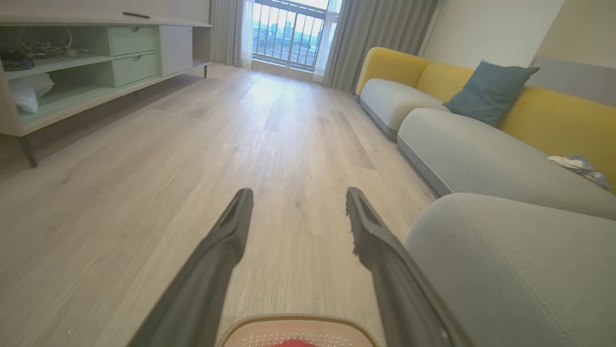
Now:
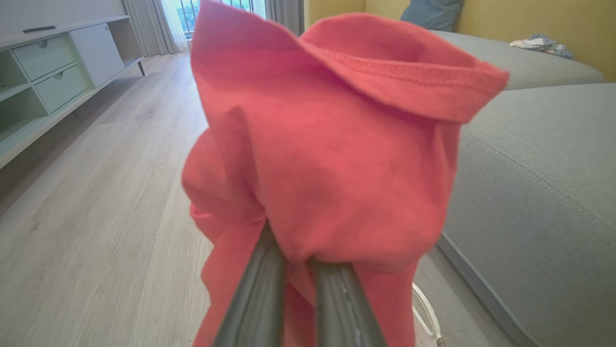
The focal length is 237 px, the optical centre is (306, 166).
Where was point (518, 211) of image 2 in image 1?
[515, 331]
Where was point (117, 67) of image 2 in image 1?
[186, 65]
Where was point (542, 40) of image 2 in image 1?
[581, 163]
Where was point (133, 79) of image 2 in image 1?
[195, 78]
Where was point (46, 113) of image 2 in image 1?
[113, 86]
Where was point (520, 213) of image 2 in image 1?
[516, 334]
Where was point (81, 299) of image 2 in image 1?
[80, 263]
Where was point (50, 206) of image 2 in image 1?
[85, 167]
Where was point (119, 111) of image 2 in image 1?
[173, 101]
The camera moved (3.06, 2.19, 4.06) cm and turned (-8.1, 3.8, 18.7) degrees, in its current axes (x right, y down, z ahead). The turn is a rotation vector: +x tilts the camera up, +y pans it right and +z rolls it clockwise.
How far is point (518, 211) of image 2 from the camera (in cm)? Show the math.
In image 1: (515, 331)
Lens distortion: too large to triangulate
Depth ≈ 36.6 cm
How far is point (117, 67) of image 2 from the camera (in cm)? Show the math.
In image 1: (186, 65)
Lens distortion: small
Without the rotation = (186, 65) rotated by (8.1, -3.8, -18.7) degrees = (122, 71)
Disparity in x = 122 - 117 = 5 px, too small to triangulate
Depth ≈ 160.4 cm
